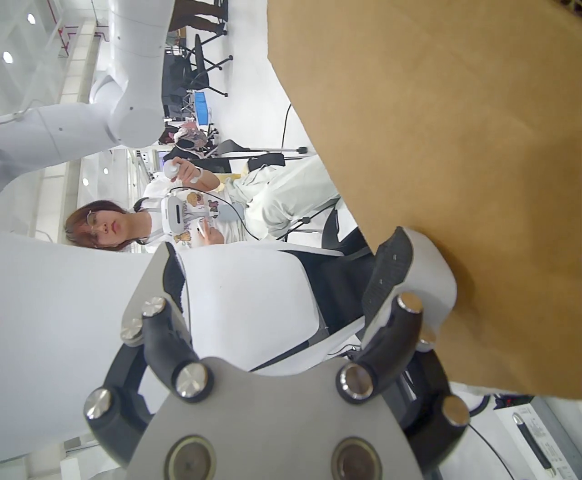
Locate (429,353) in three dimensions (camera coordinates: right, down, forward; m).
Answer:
(0.053, 0.044, 0.073)

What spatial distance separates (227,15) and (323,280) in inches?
136.53

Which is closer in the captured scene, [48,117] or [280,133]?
[48,117]

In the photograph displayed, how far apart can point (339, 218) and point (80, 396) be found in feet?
2.39

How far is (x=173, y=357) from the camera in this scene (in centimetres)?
6.3

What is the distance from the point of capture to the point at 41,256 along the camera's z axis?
0.22 meters

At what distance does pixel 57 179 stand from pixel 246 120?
14.584 ft

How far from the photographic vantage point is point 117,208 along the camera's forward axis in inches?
29.69

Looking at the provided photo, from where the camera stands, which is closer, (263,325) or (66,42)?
(263,325)

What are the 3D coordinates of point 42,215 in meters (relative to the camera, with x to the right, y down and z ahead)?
(-4.474, -0.294, 3.822)

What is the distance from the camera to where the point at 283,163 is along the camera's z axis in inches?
37.88

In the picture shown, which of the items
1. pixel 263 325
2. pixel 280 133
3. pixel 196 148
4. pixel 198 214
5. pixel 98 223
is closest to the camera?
pixel 263 325

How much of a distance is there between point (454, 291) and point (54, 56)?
724.0 cm

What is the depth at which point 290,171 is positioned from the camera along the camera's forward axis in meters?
0.73

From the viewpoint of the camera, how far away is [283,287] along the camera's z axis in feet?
1.07

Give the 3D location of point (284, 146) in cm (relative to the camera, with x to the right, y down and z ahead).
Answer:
(2.5, -69.2, 177.5)

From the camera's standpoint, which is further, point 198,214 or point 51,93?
point 51,93

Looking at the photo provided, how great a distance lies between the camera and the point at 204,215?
92.4 cm

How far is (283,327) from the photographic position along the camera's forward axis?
0.30 meters

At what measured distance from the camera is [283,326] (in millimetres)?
299

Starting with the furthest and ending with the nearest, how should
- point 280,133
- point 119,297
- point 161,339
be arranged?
point 280,133 → point 119,297 → point 161,339

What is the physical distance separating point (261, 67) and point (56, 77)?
5.41m

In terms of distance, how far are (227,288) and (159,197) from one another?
2.432 feet
